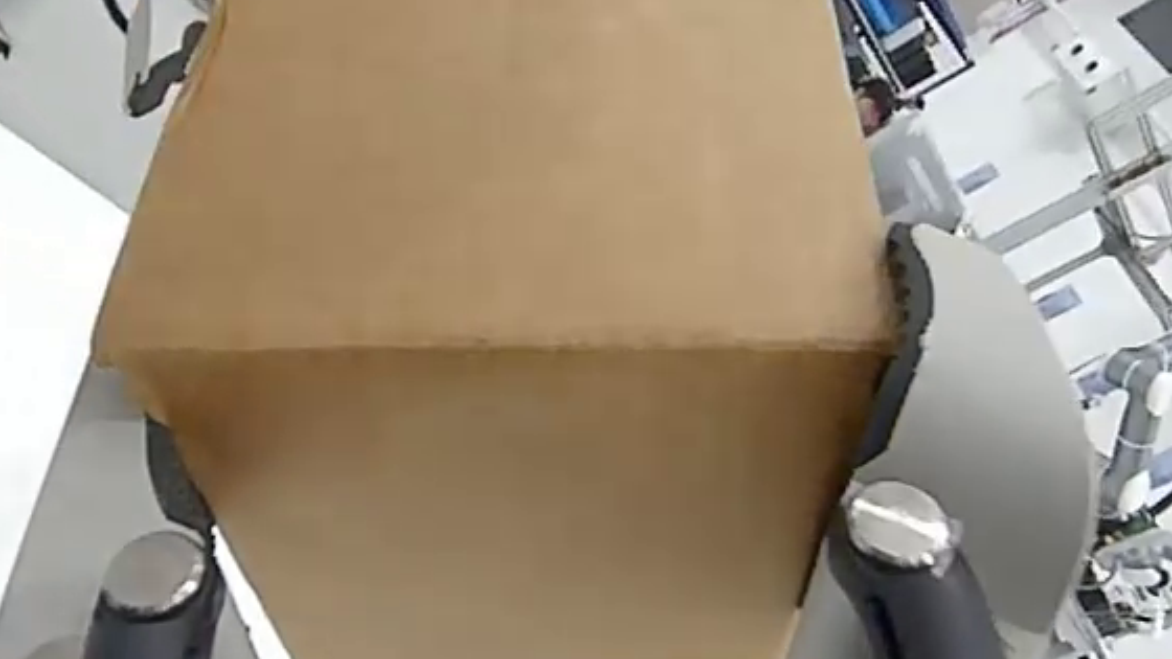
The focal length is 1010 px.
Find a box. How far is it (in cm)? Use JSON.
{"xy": [499, 298], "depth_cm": 9.9}
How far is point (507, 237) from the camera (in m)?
0.103
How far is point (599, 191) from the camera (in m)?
0.108
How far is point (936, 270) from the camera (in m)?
0.099
